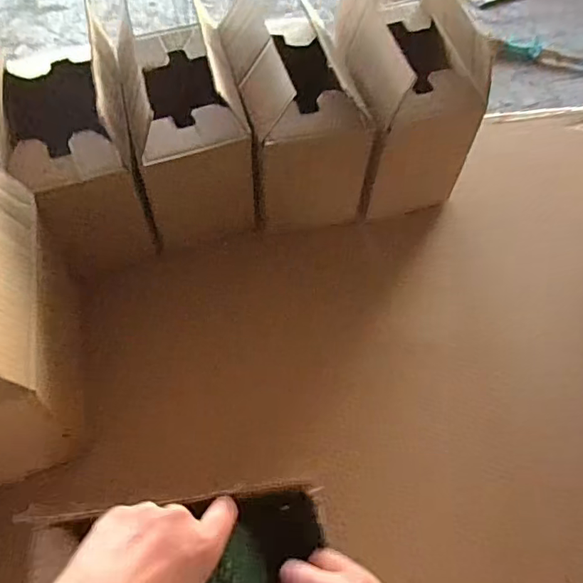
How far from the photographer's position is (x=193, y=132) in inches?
23.22

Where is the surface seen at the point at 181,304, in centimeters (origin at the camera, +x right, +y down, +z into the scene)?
(-15.7, 1.9, 73.1)

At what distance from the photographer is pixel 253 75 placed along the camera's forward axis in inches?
24.26

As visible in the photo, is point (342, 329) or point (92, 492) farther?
point (342, 329)

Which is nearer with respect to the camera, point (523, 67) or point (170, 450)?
point (170, 450)

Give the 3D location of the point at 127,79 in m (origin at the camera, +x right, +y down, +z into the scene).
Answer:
(-0.182, -0.235, 0.584)

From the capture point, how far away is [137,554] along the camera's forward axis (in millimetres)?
262

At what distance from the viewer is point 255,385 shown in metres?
0.758

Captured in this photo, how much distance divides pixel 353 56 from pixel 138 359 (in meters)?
0.487

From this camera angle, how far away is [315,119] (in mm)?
617

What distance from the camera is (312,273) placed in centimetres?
75.3

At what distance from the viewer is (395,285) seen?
0.737m

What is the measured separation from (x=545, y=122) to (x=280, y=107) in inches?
20.64

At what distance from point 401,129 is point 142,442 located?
1.769 ft

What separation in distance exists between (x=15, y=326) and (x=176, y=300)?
32.0cm

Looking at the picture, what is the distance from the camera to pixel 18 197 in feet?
1.646

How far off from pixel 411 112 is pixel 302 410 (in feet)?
1.398

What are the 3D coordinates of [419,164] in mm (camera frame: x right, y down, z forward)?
(167, -164, 692)

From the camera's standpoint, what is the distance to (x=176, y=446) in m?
0.721

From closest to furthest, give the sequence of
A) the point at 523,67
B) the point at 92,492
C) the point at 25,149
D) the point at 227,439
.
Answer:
the point at 25,149, the point at 92,492, the point at 227,439, the point at 523,67

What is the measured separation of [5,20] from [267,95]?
2.425 m

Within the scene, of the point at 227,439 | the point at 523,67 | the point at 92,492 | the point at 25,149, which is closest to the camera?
the point at 25,149

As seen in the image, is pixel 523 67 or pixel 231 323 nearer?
pixel 231 323
